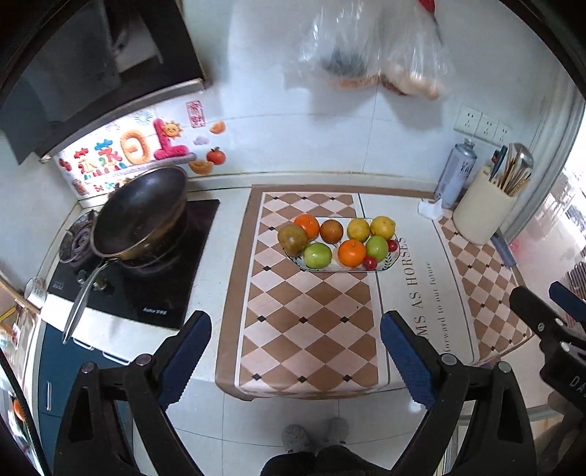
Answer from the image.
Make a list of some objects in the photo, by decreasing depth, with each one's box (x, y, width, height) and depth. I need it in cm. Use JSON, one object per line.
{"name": "small red fruit", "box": [206, 147, 20, 19], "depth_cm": 60.5}
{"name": "black wok", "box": [63, 166, 124, 178], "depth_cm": 53.2}
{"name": "orange fruit", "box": [294, 214, 26, 27], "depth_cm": 50.9}
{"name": "yellow fruit", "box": [347, 218, 24, 25], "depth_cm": 50.2}
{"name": "brown round fruit", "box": [320, 219, 24, 25], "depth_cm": 49.8}
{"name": "glass fruit plate", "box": [287, 217, 113, 55], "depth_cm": 49.6}
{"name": "yellow fruit", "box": [370, 216, 26, 24], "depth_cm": 48.4}
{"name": "silver spray can", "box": [434, 138, 43, 70], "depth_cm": 48.4}
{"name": "green apple", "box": [366, 235, 23, 28], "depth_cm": 46.9}
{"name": "black gas stove", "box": [48, 200, 171, 129], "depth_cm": 46.7}
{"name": "orange fruit", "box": [338, 239, 29, 28], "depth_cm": 46.4}
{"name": "green apple", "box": [304, 242, 28, 27], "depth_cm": 45.7}
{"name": "small red fruit", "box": [363, 256, 15, 15], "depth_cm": 45.5}
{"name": "brown round fruit", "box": [278, 223, 30, 35], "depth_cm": 45.4}

